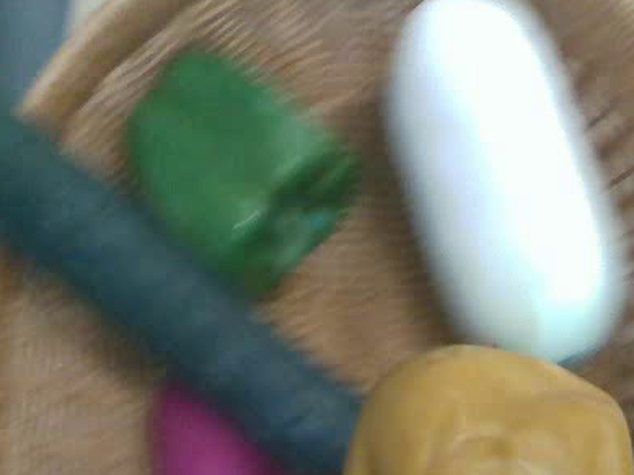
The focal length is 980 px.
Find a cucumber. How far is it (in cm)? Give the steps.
Position in the image: (44, 208)
Endpoints: (64, 278), (128, 198)
Size in pixels = √((128 − 64)² + (278 − 198)²) = 102 px
Physical size ≈ 3.6 cm
Distance from the camera = focal length × physical size / size in pixels = 980 × 3.6 / 102 = 34.6 cm
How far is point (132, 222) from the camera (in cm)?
34.2
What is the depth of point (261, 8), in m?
0.40
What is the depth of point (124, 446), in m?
0.39
